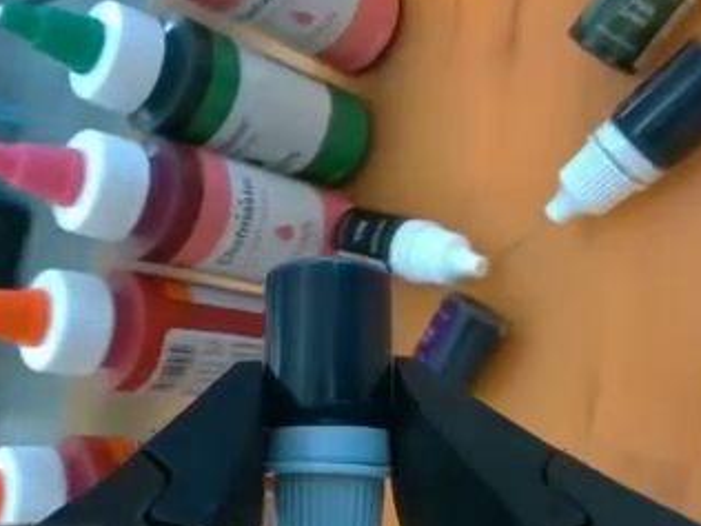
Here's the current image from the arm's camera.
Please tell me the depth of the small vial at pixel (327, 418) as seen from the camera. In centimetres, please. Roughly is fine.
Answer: approximately 9 centimetres
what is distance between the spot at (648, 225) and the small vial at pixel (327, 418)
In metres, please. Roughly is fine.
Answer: approximately 0.11 metres
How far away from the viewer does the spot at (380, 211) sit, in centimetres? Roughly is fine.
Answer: approximately 23 centimetres
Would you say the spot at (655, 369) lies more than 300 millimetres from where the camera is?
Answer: no
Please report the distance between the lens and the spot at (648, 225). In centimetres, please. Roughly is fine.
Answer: approximately 18 centimetres
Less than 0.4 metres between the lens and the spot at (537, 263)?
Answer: yes
